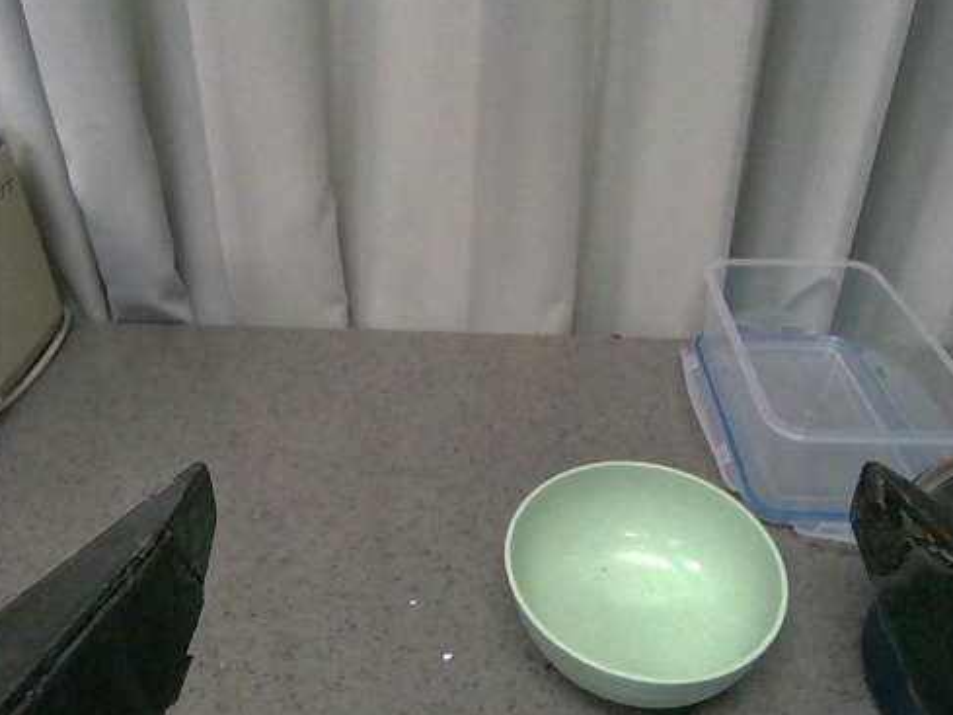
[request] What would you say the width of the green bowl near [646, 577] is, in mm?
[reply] 133 millimetres
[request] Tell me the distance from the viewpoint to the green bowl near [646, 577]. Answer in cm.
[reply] 42.9 centimetres
